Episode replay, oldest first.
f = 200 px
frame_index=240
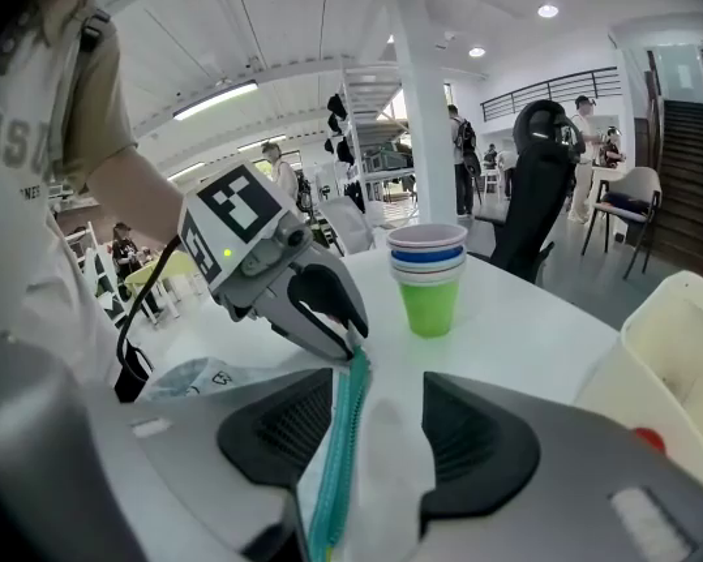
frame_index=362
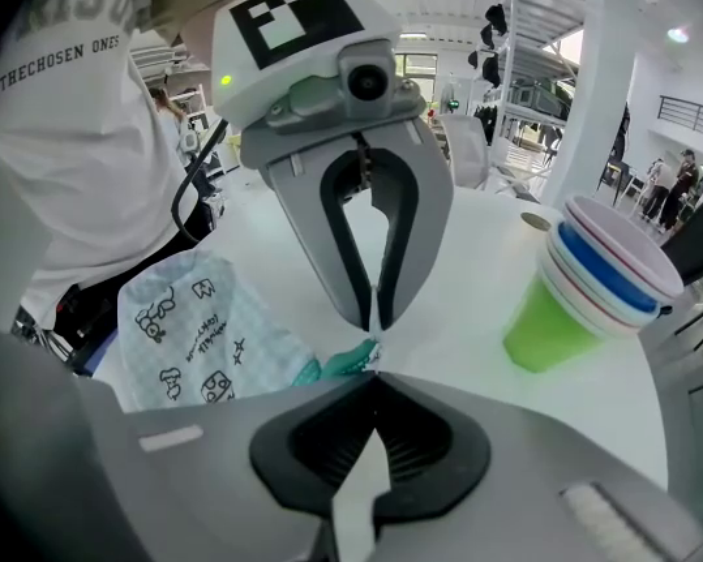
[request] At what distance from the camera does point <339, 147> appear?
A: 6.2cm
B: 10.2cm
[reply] B
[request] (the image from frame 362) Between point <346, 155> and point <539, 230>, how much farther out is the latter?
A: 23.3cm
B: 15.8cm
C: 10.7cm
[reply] C
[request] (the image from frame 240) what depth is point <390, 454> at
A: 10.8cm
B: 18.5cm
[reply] A
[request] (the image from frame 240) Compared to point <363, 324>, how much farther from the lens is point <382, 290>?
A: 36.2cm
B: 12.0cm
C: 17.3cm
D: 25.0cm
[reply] B
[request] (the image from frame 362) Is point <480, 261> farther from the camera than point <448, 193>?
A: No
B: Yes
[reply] B
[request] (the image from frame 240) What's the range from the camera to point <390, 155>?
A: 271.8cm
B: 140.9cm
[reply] B
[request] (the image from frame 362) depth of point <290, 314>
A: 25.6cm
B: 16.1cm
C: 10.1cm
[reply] B
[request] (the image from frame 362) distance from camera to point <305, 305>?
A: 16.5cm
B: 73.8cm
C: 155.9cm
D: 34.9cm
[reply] A
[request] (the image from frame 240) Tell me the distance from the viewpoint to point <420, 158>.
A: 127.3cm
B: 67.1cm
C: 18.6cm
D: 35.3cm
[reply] A
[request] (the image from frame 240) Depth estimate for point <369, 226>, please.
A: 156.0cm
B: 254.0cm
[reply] A
